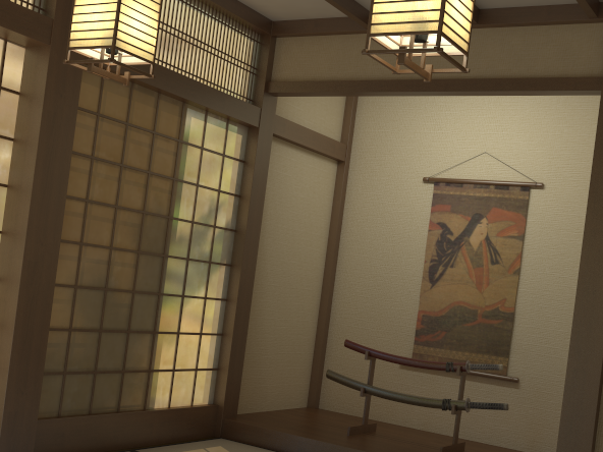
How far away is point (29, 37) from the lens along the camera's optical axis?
459 centimetres

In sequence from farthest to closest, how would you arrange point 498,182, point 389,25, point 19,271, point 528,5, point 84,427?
point 498,182 → point 528,5 → point 84,427 → point 19,271 → point 389,25

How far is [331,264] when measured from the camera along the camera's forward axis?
7.59 meters

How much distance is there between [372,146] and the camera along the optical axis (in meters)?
7.63

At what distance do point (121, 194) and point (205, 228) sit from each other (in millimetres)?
889

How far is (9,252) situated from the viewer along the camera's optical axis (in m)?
4.70

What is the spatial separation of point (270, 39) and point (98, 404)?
2.86 metres

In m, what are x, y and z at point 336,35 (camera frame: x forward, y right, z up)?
(6.34, 0.24, 1.32)

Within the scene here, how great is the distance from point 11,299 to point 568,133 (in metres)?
4.25

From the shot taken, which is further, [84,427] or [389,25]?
[84,427]

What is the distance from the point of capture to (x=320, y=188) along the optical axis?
7.46 m

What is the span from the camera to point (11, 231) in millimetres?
4706

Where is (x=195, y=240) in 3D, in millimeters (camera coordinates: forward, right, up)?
(6070, -719, -100)

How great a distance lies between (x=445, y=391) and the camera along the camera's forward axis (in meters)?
7.05

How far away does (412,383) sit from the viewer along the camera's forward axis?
719 cm

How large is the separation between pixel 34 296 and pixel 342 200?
3.47 metres

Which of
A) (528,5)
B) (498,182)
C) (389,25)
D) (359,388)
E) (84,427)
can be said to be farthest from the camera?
(498,182)

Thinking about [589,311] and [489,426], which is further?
[489,426]

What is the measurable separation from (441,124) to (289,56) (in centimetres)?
152

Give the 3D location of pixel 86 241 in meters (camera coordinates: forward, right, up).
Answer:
(5.17, -1.25, -0.09)

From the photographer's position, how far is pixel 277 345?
7.06 meters

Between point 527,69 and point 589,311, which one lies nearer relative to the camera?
point 589,311

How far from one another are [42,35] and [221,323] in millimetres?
2543
